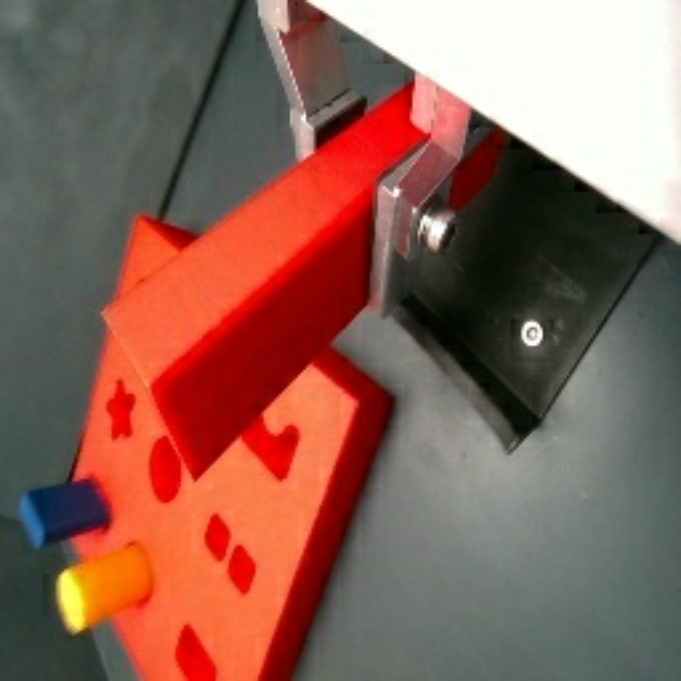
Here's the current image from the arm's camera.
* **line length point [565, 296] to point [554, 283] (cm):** 0.7
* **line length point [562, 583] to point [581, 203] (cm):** 14.3
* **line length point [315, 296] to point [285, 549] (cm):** 15.6
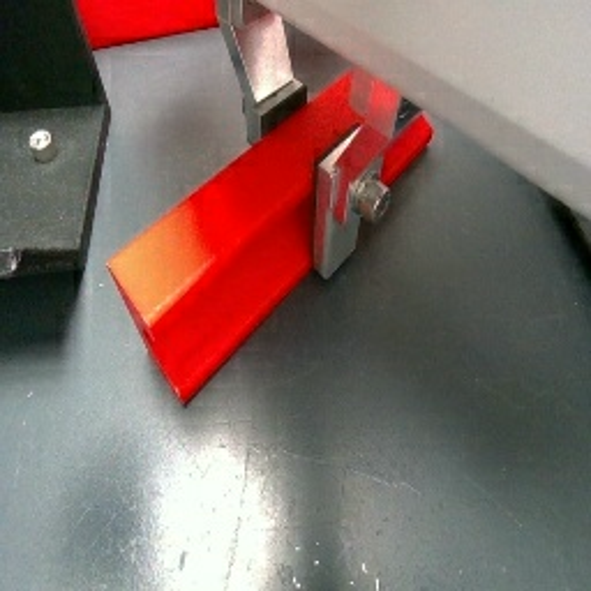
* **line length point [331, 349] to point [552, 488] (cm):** 7.7
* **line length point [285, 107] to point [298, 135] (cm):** 1.7
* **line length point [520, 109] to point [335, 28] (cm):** 3.9
